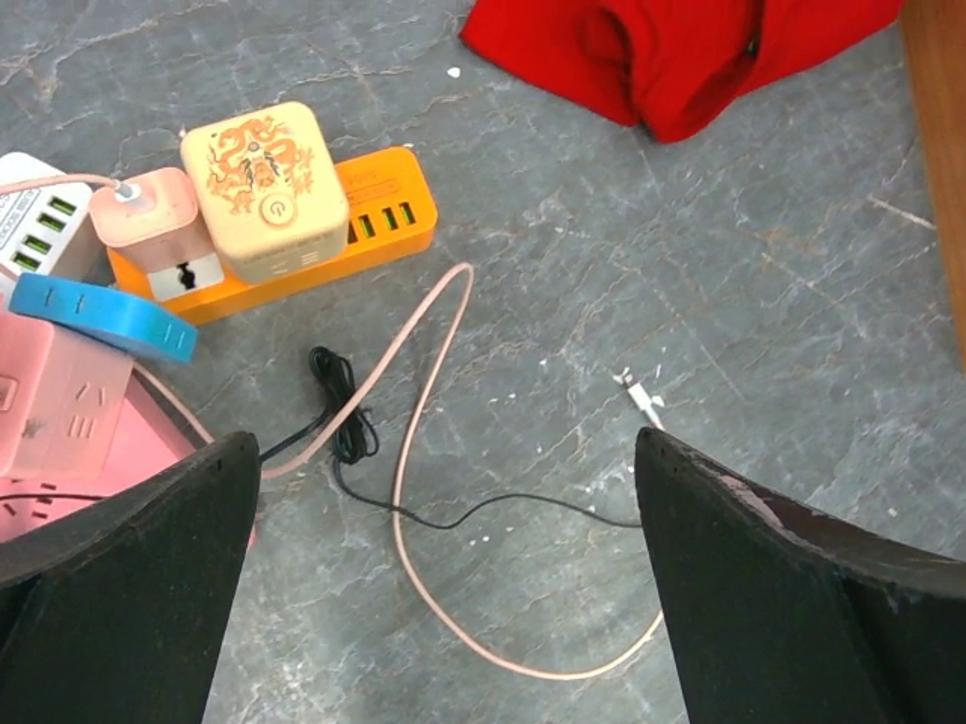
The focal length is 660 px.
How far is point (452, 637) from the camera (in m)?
0.335
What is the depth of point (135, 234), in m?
0.270
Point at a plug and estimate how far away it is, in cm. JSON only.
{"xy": [257, 157], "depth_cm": 26.3}
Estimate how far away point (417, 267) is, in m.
0.362
